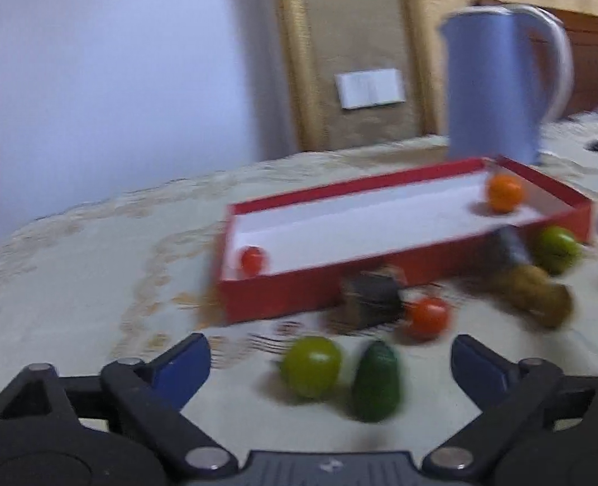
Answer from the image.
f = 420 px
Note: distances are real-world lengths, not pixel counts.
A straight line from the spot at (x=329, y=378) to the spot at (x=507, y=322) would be 121mm long.
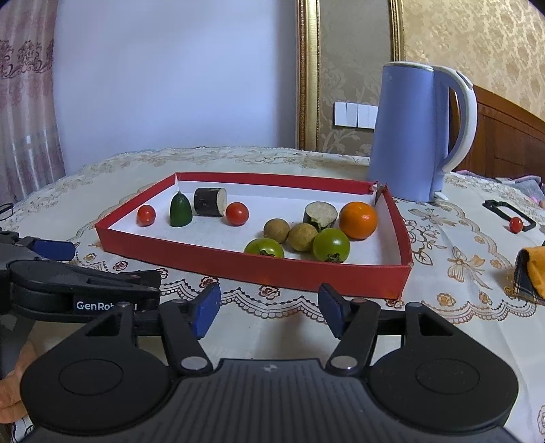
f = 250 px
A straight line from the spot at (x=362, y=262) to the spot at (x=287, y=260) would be 89mm long.
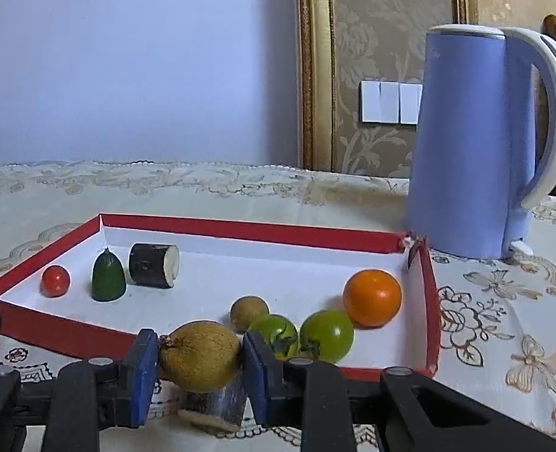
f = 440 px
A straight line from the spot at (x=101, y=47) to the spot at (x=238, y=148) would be 426mm long.
